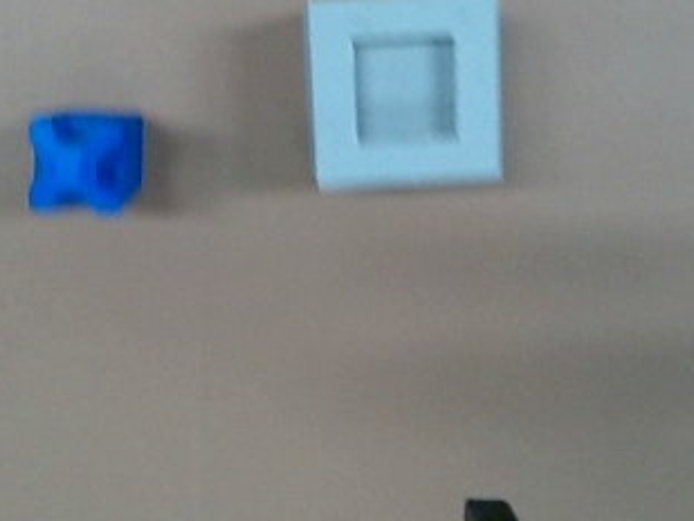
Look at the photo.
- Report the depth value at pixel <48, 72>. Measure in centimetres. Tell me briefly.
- Pixel <48, 72> sits about 47.1 cm away.
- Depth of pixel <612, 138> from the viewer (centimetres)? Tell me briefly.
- 51.4 cm.
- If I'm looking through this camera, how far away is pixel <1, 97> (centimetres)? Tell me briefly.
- Close to 47.1 cm.
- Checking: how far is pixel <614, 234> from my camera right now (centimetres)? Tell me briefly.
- Its depth is about 52.7 cm.
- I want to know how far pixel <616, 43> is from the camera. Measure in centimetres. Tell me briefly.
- Pixel <616, 43> sits about 50.3 cm away.
